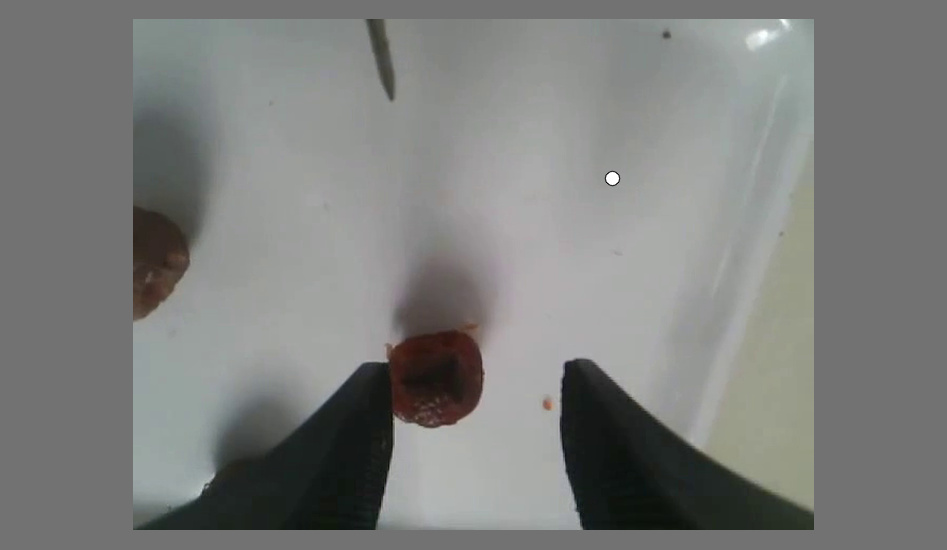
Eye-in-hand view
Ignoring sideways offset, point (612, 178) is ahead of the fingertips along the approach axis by 4.3 cm.
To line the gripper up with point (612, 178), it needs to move 3.8 cm right.
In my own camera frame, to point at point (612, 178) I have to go up.
